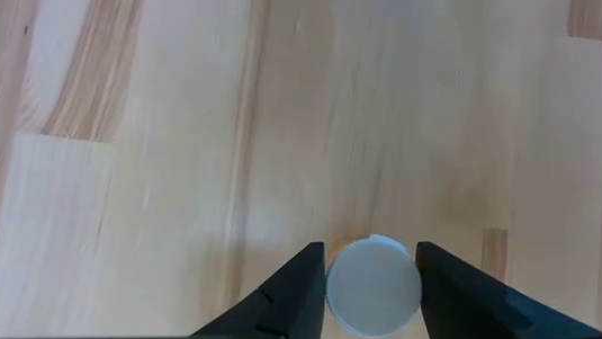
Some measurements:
> the white cap, width
No need to be exact.
26 mm, roughly.
